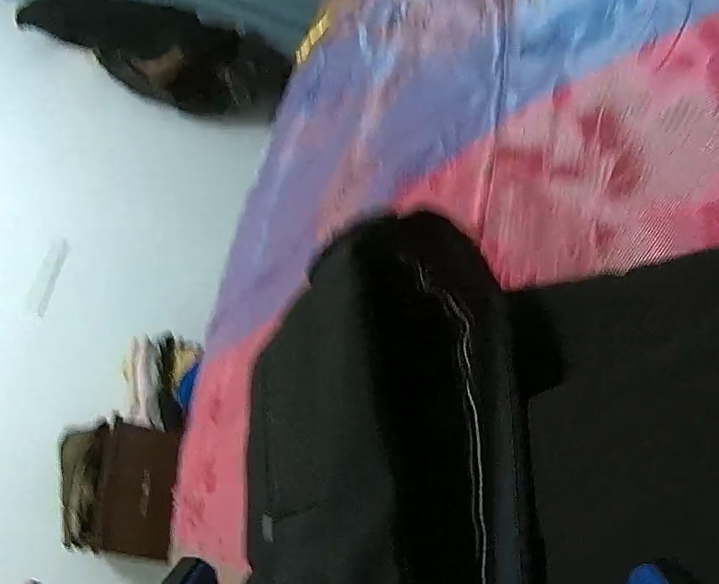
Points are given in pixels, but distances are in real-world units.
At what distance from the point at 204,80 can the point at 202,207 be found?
623mm

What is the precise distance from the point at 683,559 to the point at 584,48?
0.759ft

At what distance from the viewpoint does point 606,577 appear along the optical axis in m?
0.101

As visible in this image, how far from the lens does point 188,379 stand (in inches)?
63.95

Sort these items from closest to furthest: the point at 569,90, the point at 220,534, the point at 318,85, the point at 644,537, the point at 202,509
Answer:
1. the point at 644,537
2. the point at 569,90
3. the point at 220,534
4. the point at 202,509
5. the point at 318,85

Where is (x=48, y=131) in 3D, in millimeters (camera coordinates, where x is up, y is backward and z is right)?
(820, -2001, -1425)

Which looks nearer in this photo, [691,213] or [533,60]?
[691,213]

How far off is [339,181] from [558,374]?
13.47 inches

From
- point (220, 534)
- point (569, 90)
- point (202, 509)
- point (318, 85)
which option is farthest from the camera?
point (318, 85)

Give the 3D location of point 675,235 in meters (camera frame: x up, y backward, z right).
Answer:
(0.022, -0.137, 0.094)

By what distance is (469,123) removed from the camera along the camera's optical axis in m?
0.289

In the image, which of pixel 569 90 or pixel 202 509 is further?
pixel 202 509

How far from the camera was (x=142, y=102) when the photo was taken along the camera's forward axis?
2271 millimetres

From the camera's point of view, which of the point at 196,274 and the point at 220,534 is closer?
the point at 220,534

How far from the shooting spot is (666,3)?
181mm

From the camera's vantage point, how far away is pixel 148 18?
1.996m

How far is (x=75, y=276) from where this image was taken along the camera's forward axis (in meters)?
1.912

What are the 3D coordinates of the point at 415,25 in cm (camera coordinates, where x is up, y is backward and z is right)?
(27.2, -47.1, 4.6)

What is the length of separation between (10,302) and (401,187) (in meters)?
2.008

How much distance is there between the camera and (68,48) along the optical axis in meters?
2.138

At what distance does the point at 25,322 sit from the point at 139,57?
1.219 meters

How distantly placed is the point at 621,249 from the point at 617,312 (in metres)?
0.027

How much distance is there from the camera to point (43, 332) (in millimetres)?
1784
